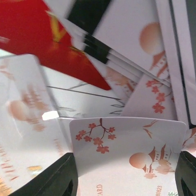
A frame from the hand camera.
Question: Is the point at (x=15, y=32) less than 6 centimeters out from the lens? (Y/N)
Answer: N

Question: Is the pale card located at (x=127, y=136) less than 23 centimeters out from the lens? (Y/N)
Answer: Y

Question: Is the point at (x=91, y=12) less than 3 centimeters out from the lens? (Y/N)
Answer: N

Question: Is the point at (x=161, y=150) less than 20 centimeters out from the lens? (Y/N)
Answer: Y

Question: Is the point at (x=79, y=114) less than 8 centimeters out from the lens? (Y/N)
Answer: N

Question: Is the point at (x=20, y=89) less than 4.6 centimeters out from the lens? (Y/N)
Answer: N

